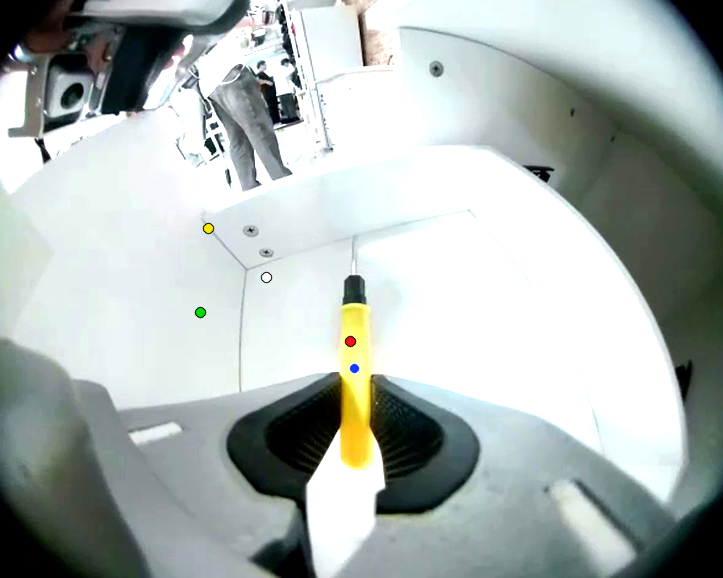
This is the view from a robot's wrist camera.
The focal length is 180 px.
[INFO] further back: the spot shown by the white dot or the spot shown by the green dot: The spot shown by the white dot.
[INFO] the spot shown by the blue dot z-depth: 10.6cm.
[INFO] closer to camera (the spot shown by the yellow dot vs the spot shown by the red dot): The spot shown by the red dot.
